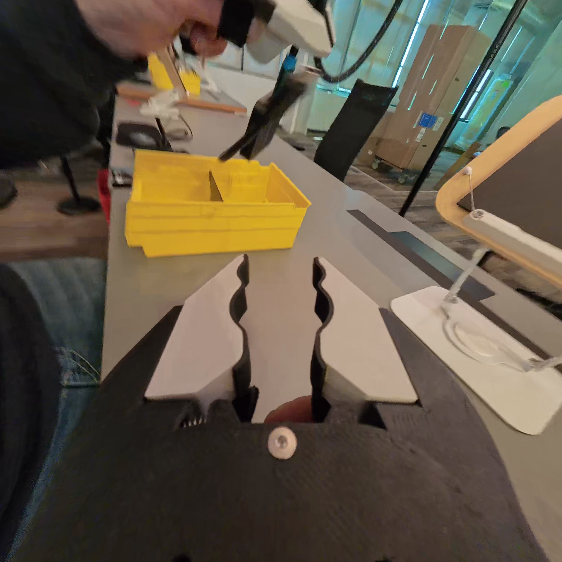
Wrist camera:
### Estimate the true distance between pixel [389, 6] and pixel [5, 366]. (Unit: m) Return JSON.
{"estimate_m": 6.717}

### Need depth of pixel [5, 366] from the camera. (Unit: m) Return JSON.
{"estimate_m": 0.209}

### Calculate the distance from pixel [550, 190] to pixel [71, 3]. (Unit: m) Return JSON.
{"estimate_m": 0.493}

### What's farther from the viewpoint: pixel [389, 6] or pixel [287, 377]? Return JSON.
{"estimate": "pixel [389, 6]"}

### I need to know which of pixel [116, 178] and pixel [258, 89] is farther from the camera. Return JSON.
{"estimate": "pixel [258, 89]"}

